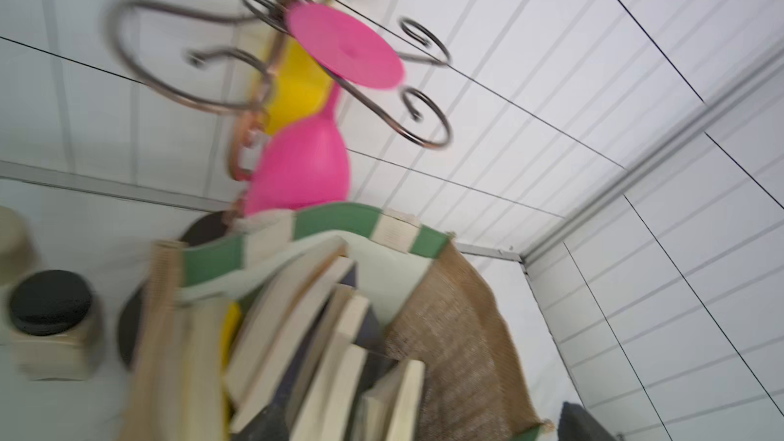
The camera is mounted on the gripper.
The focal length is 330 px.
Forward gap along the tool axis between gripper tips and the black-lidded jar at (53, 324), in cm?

about 11.6 cm

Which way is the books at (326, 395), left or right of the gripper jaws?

left

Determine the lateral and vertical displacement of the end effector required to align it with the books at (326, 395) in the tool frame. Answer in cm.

5.6 cm to the left; 8.9 cm down

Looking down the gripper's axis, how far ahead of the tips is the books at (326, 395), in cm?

about 7.7 cm

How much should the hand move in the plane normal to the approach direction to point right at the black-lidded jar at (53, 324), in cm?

25.5 cm to the left; 6.9 cm down

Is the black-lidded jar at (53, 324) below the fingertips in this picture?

no

